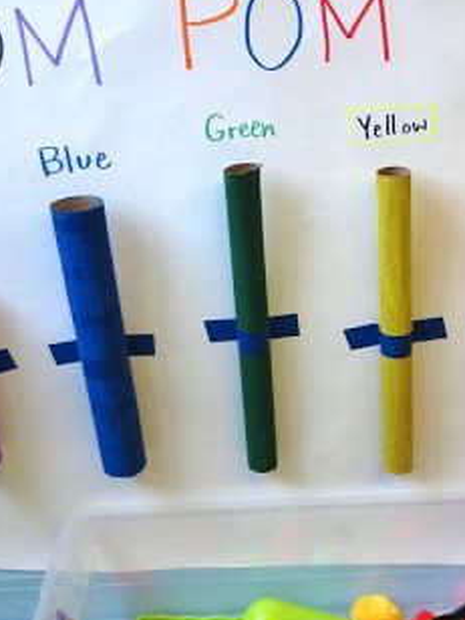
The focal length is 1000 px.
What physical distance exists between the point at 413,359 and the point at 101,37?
38 cm

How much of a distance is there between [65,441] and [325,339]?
0.86 feet

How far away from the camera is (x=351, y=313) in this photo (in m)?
0.86

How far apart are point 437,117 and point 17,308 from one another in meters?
0.39

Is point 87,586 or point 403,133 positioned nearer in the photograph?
point 403,133

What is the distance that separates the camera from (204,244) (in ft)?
2.78

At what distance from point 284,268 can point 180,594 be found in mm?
368

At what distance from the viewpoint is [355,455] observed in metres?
0.92

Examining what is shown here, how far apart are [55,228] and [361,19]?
29 cm

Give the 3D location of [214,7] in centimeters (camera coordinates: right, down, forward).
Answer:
(-1, -23, 77)

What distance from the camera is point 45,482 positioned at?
955 millimetres

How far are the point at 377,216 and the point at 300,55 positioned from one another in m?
0.14

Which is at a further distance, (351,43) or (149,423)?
(149,423)

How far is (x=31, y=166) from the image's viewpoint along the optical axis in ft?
2.71

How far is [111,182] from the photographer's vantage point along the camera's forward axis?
830mm

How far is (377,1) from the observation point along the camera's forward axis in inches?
30.0

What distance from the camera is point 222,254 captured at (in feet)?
2.79

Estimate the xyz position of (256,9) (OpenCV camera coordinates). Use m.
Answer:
(0.02, -0.23, 0.77)

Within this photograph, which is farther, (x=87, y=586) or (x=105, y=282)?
(x=87, y=586)

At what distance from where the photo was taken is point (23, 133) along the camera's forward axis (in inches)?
32.1

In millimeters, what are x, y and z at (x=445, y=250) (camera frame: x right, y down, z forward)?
(181, -50, 837)
